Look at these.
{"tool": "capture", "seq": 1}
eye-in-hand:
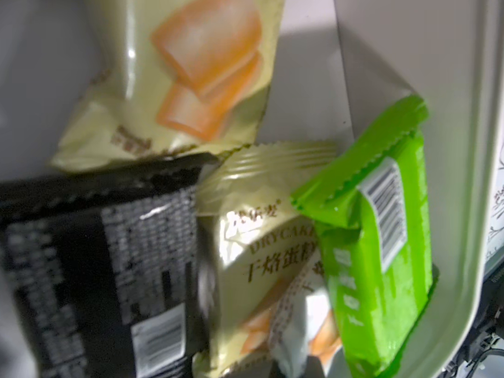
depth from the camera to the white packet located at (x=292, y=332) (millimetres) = 88
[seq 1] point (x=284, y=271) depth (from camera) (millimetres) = 106
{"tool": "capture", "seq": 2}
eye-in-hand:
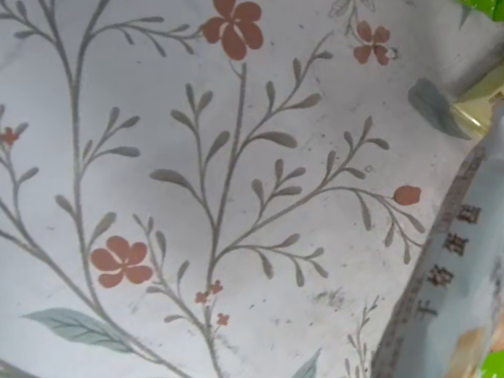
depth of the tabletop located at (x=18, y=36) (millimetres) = 161
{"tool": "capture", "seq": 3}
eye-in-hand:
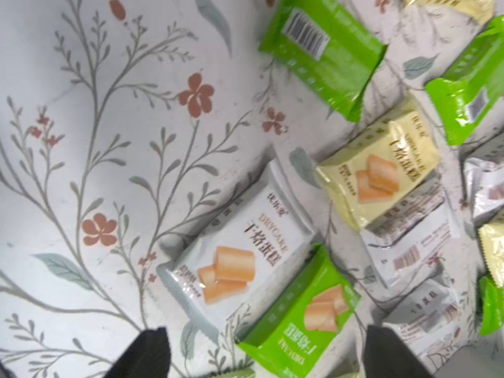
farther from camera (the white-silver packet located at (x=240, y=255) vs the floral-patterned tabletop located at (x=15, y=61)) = white-silver packet
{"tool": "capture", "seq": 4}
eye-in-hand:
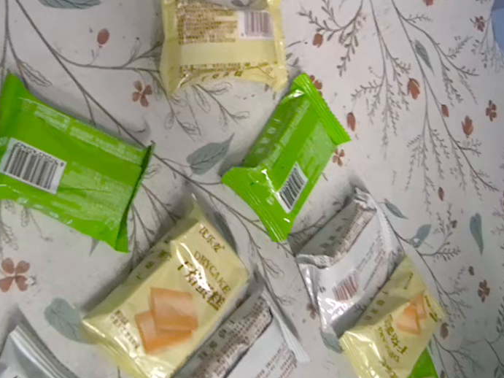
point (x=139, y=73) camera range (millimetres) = 248
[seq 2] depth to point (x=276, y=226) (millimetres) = 177
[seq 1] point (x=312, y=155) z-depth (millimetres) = 102
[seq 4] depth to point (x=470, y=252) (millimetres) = 444
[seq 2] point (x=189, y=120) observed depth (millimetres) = 169
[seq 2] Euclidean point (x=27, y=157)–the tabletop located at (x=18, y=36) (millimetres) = 31
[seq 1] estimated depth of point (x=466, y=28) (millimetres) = 68
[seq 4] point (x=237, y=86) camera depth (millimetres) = 290
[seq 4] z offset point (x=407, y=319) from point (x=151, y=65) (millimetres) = 107
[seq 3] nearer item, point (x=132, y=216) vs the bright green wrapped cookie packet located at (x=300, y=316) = point (x=132, y=216)
